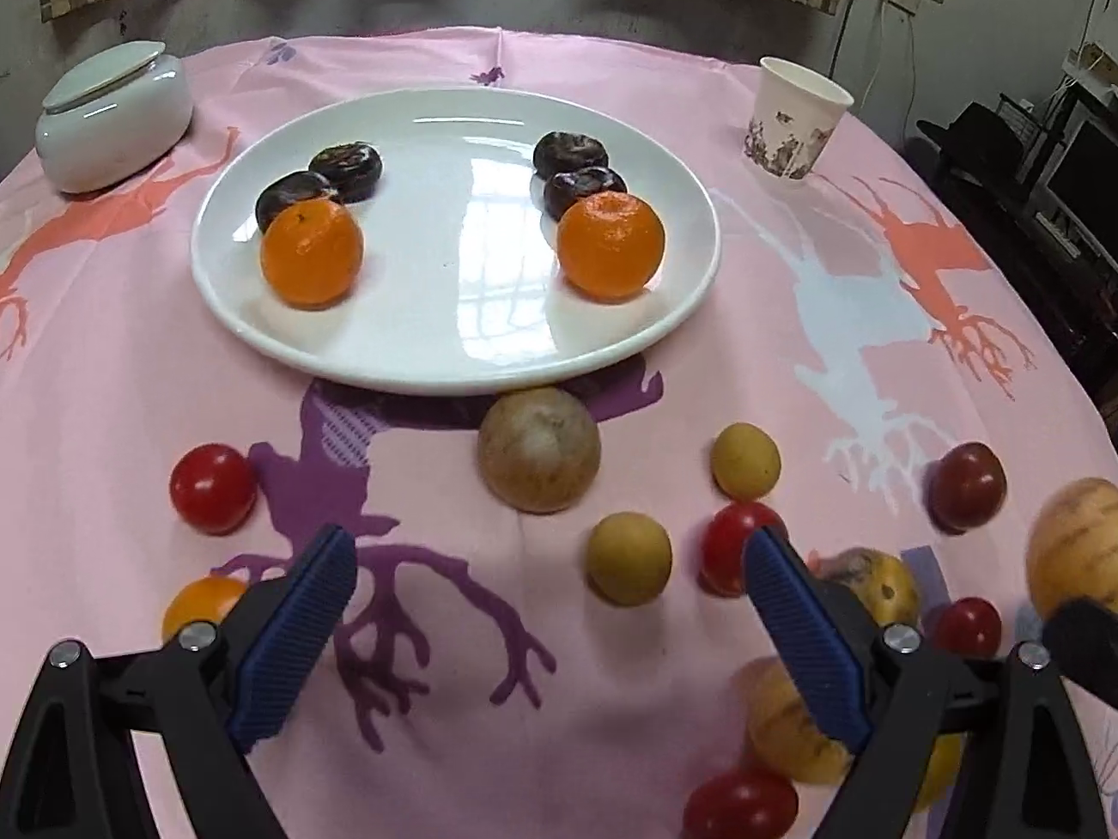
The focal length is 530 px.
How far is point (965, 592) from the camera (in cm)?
16.4
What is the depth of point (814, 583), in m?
0.086
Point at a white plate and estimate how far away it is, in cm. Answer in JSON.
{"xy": [459, 304], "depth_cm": 22.2}
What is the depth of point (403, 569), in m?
0.152
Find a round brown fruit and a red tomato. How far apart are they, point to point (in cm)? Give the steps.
Round brown fruit: pixel (540, 440), depth ≈ 15.7 cm
Red tomato: pixel (211, 483), depth ≈ 14.0 cm
Gap across the image ≈ 10.5 cm
Depth gap = 15.7 - 14.0 = 1.7 cm
Total distance = √(gap across the image² + depth gap²) = √(10.5² + 1.7²) = 10.6 cm
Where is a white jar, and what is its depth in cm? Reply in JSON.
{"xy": [135, 122], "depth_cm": 24.7}
